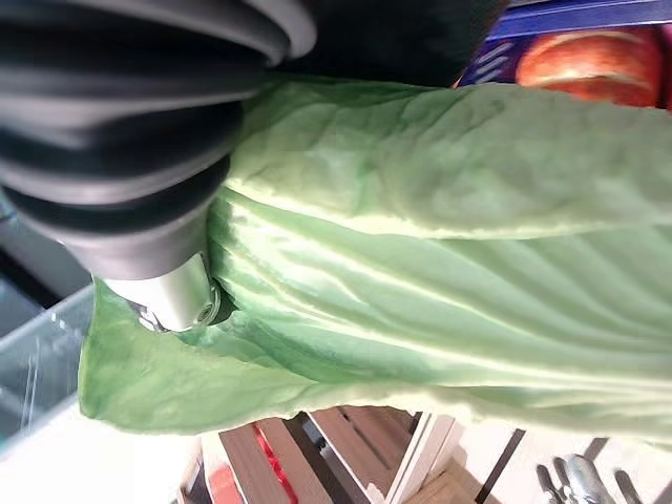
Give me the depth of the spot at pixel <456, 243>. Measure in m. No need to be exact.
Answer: Around 0.07 m.
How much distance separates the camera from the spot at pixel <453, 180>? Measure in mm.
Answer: The camera is 66 mm from the spot at pixel <453, 180>.
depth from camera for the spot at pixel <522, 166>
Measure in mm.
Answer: That's 63 mm.
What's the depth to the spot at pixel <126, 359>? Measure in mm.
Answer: It's 127 mm away.
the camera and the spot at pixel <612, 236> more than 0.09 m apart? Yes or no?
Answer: no
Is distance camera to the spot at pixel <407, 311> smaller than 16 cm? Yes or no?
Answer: yes
